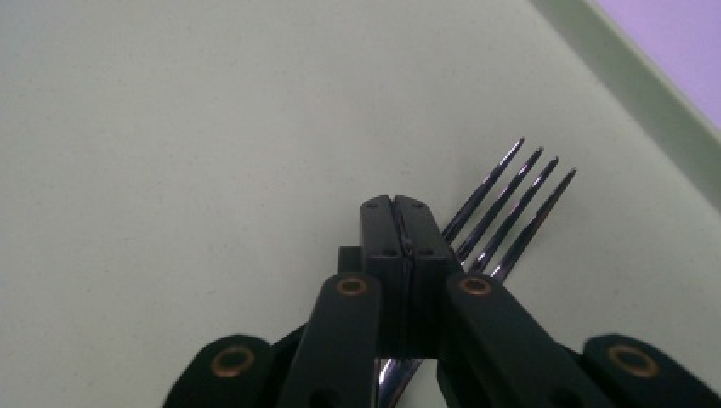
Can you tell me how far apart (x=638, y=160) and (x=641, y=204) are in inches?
0.63

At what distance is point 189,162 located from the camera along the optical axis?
0.449ft

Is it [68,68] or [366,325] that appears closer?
[366,325]

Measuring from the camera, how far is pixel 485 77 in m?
0.14

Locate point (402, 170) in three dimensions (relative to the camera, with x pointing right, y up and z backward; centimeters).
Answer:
(1.5, 1.2, -13.2)

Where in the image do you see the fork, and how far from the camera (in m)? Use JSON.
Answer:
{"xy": [505, 221], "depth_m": 0.125}

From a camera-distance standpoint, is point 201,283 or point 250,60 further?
point 250,60

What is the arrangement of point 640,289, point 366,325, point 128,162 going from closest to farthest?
point 366,325 → point 640,289 → point 128,162

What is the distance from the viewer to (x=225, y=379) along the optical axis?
52mm

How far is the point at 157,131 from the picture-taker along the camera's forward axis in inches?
5.56

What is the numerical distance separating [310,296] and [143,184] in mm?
75

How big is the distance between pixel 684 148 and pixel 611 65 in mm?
37

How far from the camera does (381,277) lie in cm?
7.7

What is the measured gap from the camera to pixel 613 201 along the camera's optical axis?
12.4cm

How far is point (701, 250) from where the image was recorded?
118mm

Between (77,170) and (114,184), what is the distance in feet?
0.06

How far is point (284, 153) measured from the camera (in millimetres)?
136

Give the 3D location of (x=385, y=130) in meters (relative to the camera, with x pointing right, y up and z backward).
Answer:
(0.009, 0.027, -0.136)
